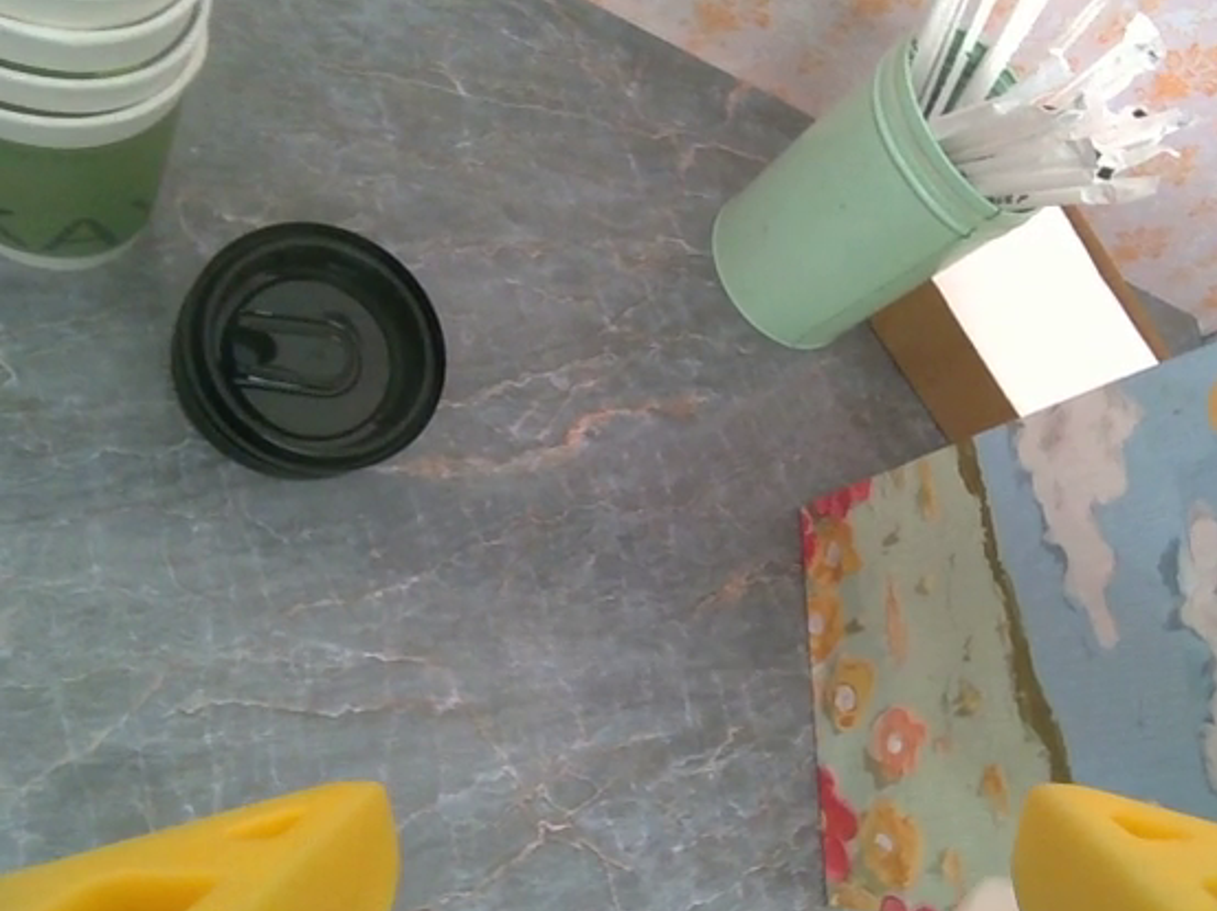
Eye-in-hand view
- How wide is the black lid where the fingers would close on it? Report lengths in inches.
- 3.6 inches.
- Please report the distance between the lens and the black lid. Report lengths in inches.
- 12.6 inches.
